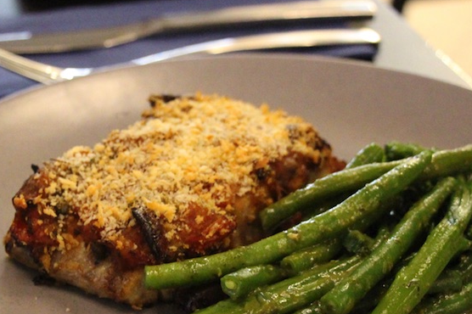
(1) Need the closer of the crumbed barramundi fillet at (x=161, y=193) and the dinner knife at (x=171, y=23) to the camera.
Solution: Comparing the crumbed barramundi fillet at (x=161, y=193) and the dinner knife at (x=171, y=23), the smaller distance from the camera belongs to the crumbed barramundi fillet.
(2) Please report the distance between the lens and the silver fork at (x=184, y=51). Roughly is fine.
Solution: Looking through the camera, the silver fork at (x=184, y=51) is about 631 millimeters away.
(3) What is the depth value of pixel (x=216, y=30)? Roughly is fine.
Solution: The depth of pixel (x=216, y=30) is 662 millimeters.
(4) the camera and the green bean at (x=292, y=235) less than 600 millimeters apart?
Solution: yes
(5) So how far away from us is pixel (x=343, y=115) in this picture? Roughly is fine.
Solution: From where the picture was taken, pixel (x=343, y=115) is about 553 millimeters away.
